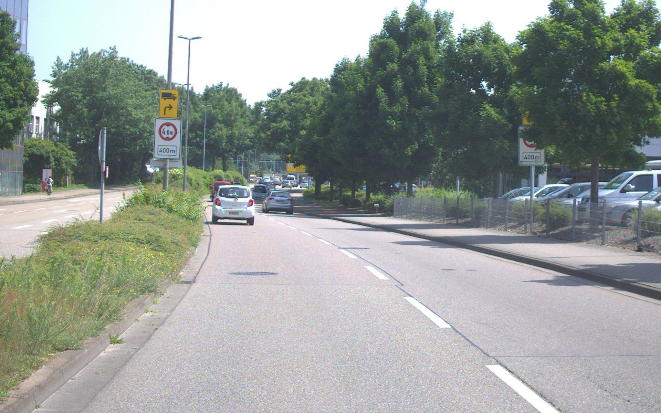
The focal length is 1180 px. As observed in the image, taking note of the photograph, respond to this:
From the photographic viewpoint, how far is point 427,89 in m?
63.5

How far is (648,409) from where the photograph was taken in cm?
835

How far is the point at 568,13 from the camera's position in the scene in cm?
3311

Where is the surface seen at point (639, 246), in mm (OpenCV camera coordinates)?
(7346, 1030, 27825)

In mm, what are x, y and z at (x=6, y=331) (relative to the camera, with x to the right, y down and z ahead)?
(-2525, 1003, 9242)

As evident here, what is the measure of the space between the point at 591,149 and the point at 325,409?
2548 centimetres

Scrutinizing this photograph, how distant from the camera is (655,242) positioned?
2798cm

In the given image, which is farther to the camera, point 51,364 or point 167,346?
point 167,346

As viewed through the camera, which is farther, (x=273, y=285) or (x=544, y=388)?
(x=273, y=285)

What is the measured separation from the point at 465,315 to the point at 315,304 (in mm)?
2048

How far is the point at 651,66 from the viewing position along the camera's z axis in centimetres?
3347

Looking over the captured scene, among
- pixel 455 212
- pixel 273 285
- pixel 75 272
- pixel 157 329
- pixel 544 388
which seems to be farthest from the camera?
pixel 455 212

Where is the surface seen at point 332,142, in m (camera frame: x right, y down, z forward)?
(0.23, -3.67, 72.77)

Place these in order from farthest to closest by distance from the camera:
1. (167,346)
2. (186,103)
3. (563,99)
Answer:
(186,103)
(563,99)
(167,346)

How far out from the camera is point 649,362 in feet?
34.4

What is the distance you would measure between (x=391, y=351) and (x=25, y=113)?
6623 centimetres

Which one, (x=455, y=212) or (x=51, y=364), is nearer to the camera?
(x=51, y=364)

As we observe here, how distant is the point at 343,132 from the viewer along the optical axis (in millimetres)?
66301

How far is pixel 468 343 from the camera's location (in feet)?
38.6

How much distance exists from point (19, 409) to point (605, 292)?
11.9 m

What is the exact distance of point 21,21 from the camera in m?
74.2

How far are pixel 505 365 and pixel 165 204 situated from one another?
63.2 ft

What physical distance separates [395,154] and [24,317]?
5448 centimetres
